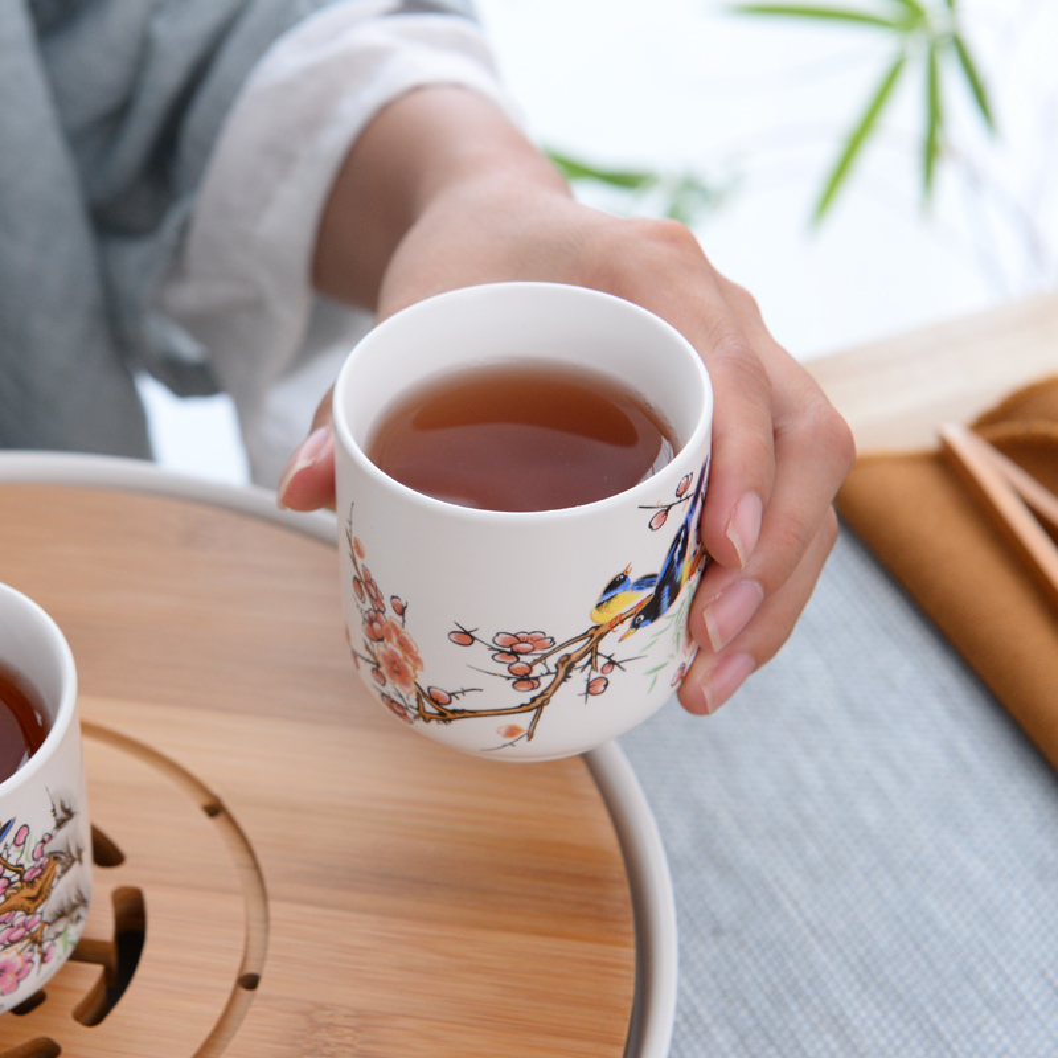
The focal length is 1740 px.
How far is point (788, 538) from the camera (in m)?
0.381
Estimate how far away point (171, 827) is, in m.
0.374
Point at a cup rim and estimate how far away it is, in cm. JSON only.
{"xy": [515, 516], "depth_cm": 31.1}
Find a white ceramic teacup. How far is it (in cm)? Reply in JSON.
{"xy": [520, 577], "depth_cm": 31.9}
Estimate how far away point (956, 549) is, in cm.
46.7
